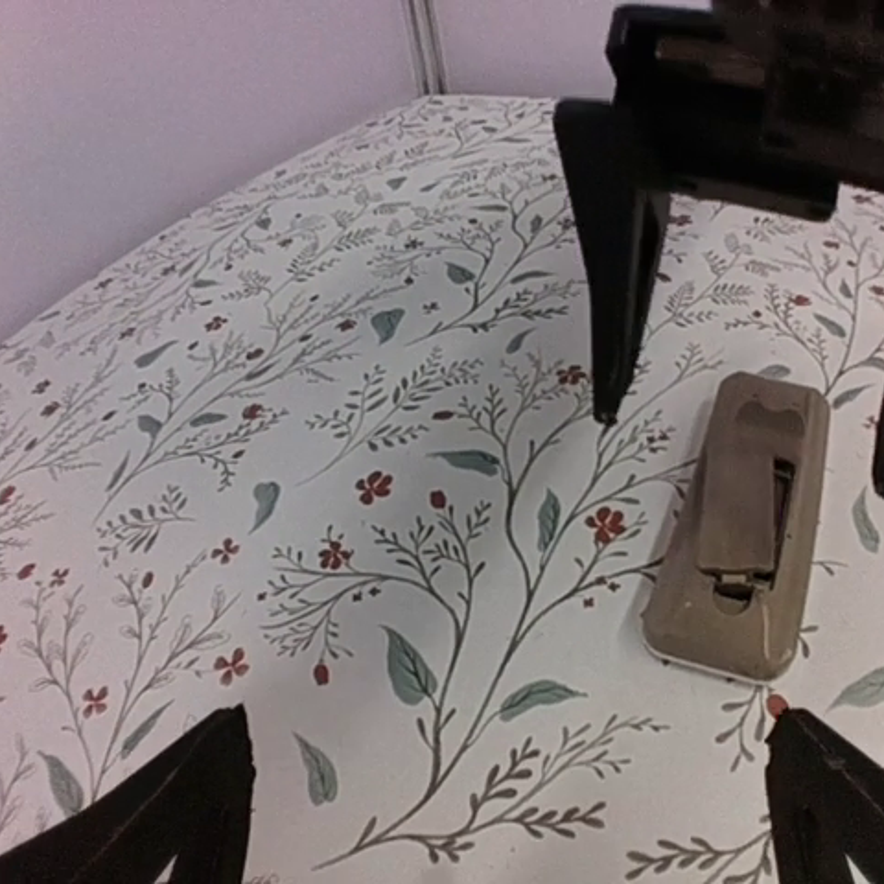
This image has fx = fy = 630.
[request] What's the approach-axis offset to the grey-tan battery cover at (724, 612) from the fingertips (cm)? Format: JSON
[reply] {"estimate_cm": 7.2}
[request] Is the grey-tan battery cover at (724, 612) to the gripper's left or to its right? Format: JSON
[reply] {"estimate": "right"}
